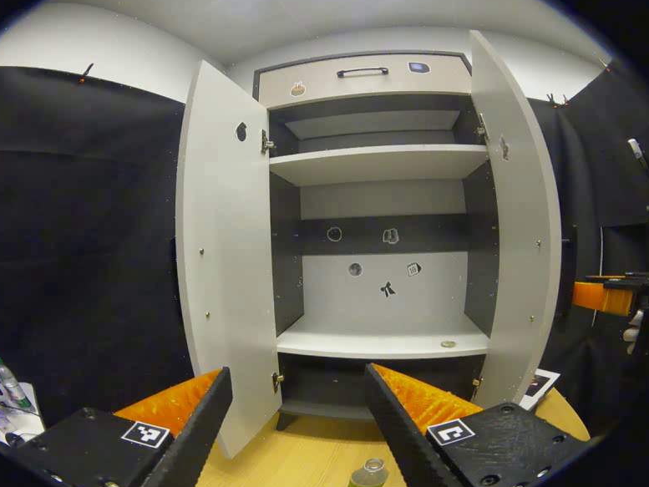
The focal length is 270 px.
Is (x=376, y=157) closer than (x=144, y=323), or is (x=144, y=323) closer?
(x=376, y=157)

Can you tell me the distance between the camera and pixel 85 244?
62.3 cm

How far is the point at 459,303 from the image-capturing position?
0.70 m

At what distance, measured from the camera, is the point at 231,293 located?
389 mm

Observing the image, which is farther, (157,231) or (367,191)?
(157,231)

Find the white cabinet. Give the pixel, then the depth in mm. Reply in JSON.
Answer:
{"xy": [382, 199], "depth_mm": 733}

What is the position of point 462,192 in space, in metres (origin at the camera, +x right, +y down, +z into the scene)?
(0.391, -0.165, 0.683)

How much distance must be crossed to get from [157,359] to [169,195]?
2.528 feet

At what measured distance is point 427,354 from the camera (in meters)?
0.46

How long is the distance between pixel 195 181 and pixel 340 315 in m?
0.61

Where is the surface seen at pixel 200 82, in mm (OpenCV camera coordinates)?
(-176, -274, 299)

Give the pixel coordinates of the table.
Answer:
(281, 474)

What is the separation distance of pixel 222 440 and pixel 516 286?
55.1 cm

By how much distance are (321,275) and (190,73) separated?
5.510 feet

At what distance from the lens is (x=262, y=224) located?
0.50 metres

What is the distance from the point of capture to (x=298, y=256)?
75.7cm

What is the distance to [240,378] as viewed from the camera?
385 millimetres

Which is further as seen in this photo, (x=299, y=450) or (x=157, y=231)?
(x=157, y=231)

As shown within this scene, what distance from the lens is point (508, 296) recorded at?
1.251 ft
